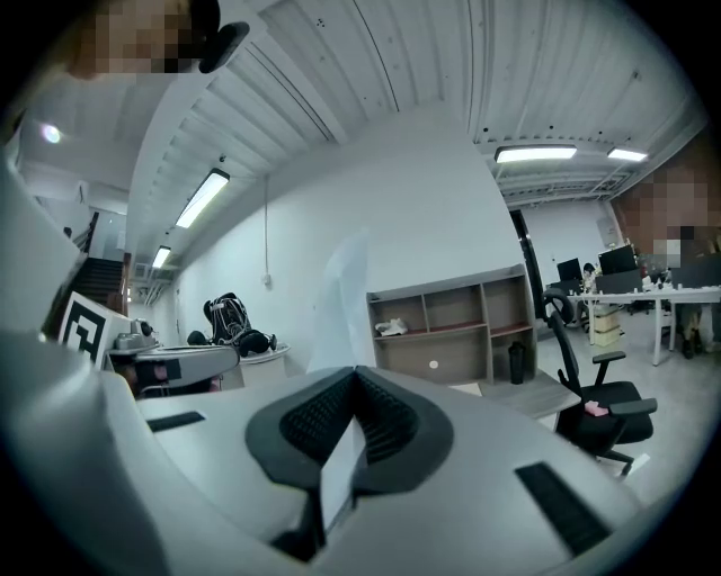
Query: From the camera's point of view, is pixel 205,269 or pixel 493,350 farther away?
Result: pixel 205,269
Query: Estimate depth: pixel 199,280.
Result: 2.34 m
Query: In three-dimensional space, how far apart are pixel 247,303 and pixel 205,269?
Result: 1.49 m
